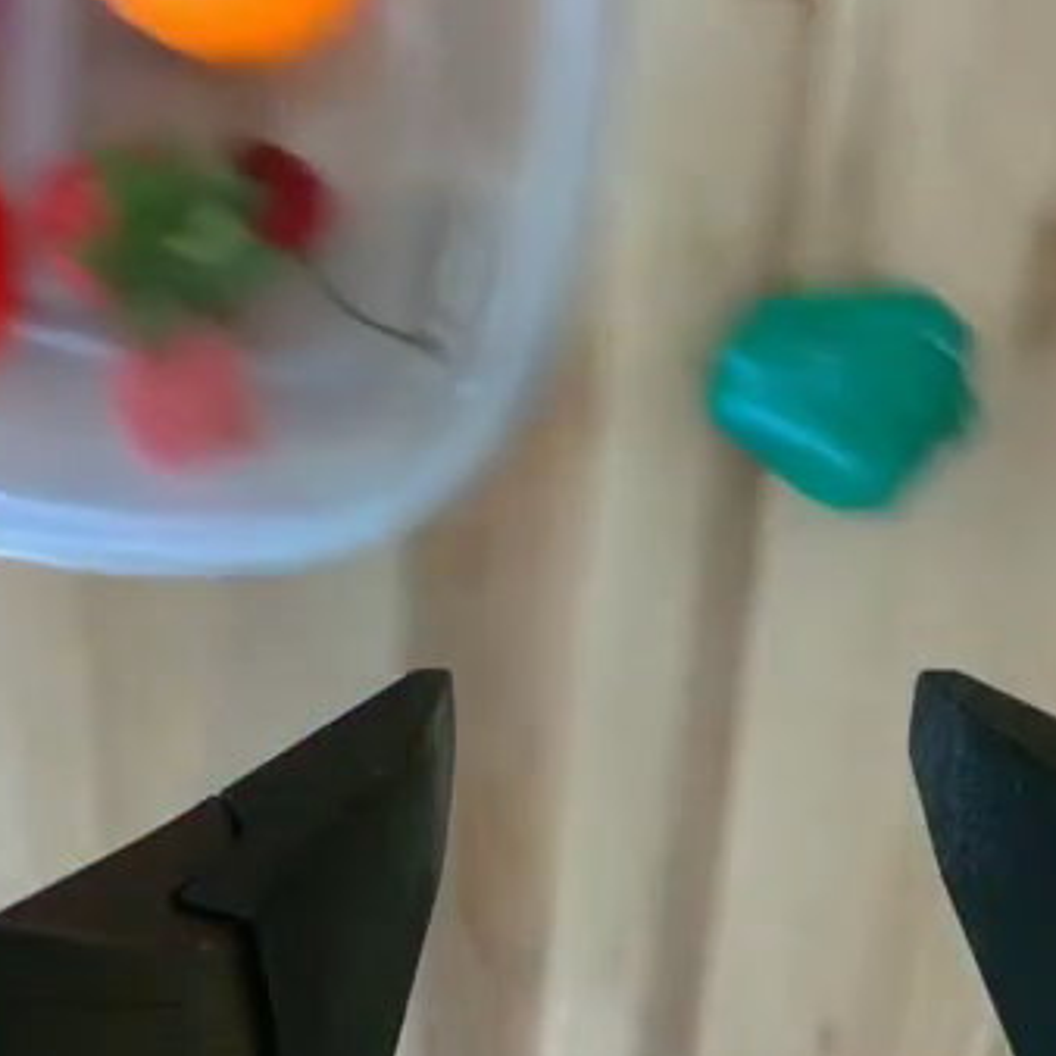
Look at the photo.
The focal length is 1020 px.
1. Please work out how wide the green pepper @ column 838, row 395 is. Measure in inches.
2.1 inches
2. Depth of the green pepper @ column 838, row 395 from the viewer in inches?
8.2 inches
